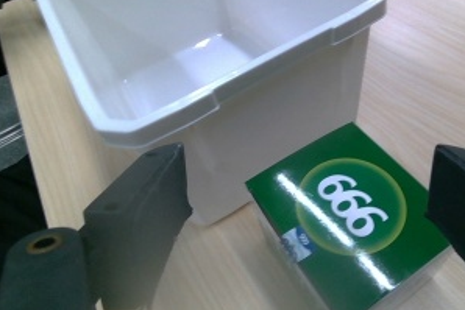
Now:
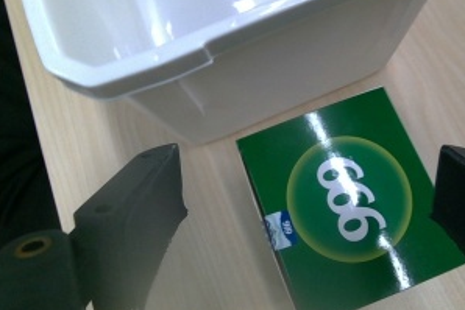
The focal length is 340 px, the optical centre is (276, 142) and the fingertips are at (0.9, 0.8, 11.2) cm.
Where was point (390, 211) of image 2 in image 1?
[388, 207]
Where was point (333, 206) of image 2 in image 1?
[338, 212]
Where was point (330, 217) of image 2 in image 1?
[338, 221]
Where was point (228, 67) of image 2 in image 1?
[230, 118]
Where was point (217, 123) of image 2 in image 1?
[225, 189]
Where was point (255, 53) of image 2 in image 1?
[249, 106]
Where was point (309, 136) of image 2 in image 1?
[305, 164]
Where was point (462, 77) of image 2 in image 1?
[419, 125]
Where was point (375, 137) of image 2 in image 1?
[360, 156]
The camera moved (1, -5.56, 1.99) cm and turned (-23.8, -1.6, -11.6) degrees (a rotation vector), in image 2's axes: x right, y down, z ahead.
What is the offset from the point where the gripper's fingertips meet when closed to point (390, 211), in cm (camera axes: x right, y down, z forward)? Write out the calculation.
Same point in image 1: (388, 207)
Lens distortion: small
Without the rotation = (388, 207) rotated by (23.8, 1.6, 11.6) degrees = (397, 87)
Parallax in y = 87 - 211 = -124 px
Pixels from centre = 87 - 142 = -55 px
Depth = (focal length * move down - pixels from centre * move ahead) / parallax = (340 * (-5.56) - (-55) * 1.99) / (-124) = (-1890.4 - (-109.45)) / (-124) = -1780.95 / (-124) = 14.4 cm
Right of the camera = (x - centre x) * depth / focal length = (390 - 276) * 14.4 / 340 = 4.8 cm
Down from the camera = (y - centre y) * depth / focal length = (211 - 142) * 14.4 / 340 = 2.9 cm
From the fingertips = (right, down, depth) - fingertips = (4.8, 2.9, 14.4) - (0.9, 0.8, 11.2) = (3.9, 2.1, 3.2) cm
If I closed now, would that point be between the fingertips? no
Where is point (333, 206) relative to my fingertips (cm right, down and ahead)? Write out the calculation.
Same point in image 1: (338, 212)
Lens distortion: small
Without the rotation = (338, 212) rotated by (23.8, 1.6, 11.6) degrees = (347, 82)
Parallax in y = 82 - 206 = -124 px
Pixels from centre = 82 - 142 = -60 px
Depth = (focal length * move down - pixels from centre * move ahead) / parallax = (340 * (-5.56) - (-60) * 1.99) / (-124) = (-1890.4 - (-119.4)) / (-124) = -1771 / (-124) = 14.3 cm
Right of the camera = (x - centre x) * depth / focal length = (333 - 276) * 14.3 / 340 = 2.4 cm
Down from the camera = (y - centre y) * depth / focal length = (206 - 142) * 14.3 / 340 = 2.7 cm
From the fingertips = (right, down, depth) - fingertips = (2.4, 2.7, 14.3) - (0.9, 0.8, 11.2) = (1.5, 1.9, 3.1) cm
If I closed now, would that point be between the fingertips? no
